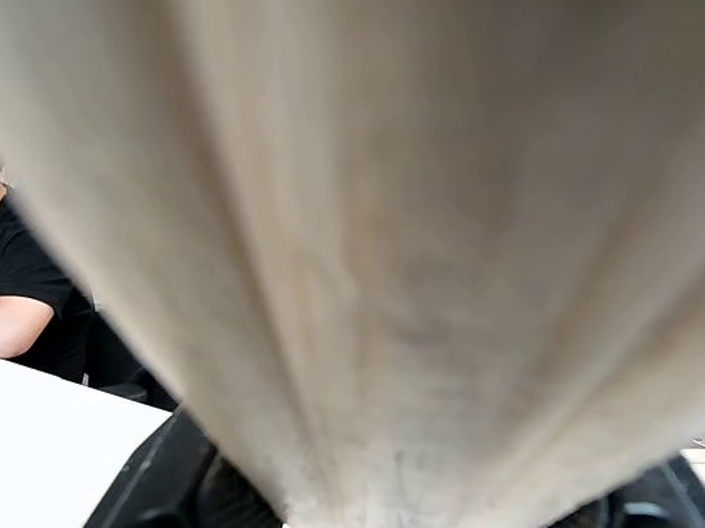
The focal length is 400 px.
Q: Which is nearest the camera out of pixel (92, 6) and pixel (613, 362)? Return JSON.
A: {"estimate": "pixel (613, 362)"}
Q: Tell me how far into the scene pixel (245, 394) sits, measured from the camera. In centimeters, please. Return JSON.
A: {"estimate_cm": 4.7}
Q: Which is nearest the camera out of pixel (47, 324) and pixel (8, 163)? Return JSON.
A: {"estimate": "pixel (8, 163)"}
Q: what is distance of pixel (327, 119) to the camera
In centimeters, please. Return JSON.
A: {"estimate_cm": 4.9}
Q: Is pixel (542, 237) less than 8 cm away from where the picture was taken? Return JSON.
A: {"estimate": true}
